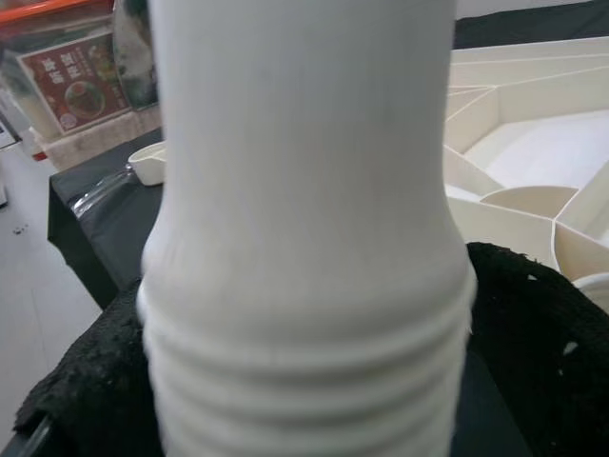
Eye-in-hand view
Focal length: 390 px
- more distant: the spot at pixel (275,163) or the spot at pixel (519,147): The spot at pixel (519,147)
- dist the spot at pixel (275,163) to the spot at pixel (519,147): 31.4 cm
- direct distance the spot at pixel (528,109)–the spot at pixel (549,338): 34.2 cm
- shallower of the spot at pixel (528,109) and the spot at pixel (540,310): The spot at pixel (540,310)
